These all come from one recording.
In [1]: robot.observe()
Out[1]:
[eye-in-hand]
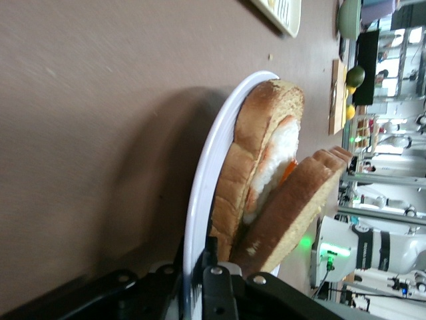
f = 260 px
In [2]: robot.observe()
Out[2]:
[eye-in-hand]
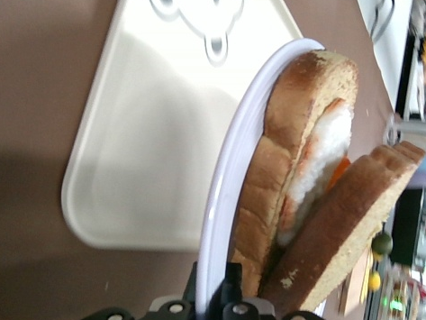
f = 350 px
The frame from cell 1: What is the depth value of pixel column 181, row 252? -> around 13.6 cm
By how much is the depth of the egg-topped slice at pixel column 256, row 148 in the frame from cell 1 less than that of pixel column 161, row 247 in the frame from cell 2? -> 11.7 cm
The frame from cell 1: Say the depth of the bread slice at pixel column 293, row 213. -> around 16.1 cm
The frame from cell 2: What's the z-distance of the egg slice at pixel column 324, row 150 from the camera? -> around 17.3 cm
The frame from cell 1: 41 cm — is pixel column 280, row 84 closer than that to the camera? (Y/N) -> Y
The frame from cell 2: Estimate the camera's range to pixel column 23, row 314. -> around 19.0 cm
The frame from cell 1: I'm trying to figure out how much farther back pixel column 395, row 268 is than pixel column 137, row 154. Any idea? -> around 55.3 cm
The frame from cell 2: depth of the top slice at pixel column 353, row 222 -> around 16.0 cm
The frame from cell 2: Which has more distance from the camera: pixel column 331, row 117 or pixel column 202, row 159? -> pixel column 202, row 159
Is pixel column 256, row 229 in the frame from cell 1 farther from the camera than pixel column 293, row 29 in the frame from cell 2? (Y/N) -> N
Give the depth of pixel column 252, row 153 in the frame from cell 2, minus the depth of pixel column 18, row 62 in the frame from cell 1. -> 6.8 cm
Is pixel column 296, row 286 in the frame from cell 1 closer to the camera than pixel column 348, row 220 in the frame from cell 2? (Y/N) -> N
